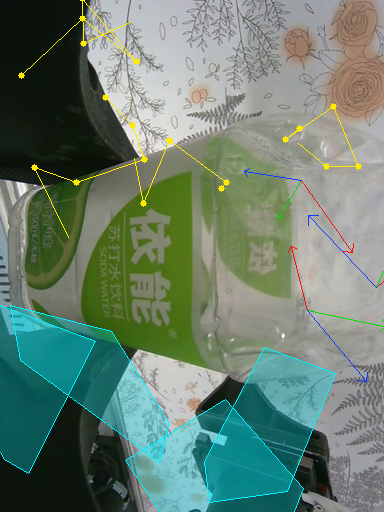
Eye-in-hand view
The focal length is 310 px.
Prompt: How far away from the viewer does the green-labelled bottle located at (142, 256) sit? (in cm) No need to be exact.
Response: Approximately 7 cm.

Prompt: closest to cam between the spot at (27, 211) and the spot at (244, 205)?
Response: The spot at (244, 205).

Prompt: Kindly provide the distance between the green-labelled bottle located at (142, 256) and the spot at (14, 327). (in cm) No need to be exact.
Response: Approximately 39 cm.

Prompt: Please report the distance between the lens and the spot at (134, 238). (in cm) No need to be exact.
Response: Approximately 7 cm.

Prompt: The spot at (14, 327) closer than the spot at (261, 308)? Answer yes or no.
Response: No.

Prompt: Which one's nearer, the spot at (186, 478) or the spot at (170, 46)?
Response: The spot at (170, 46).

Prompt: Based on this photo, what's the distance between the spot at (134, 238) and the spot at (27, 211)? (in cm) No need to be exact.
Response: Approximately 6 cm.

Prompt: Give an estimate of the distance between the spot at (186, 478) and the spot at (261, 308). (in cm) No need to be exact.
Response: Approximately 47 cm.

